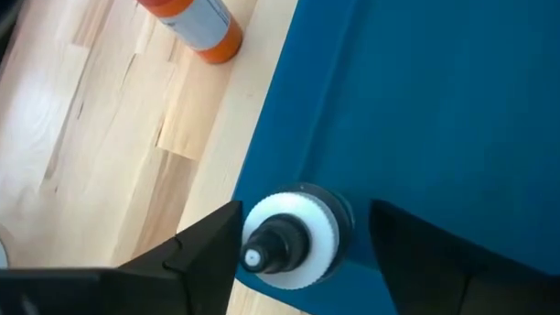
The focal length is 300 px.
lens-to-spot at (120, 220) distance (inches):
8
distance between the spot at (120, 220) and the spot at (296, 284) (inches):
7
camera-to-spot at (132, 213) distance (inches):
8
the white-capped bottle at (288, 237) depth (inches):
3
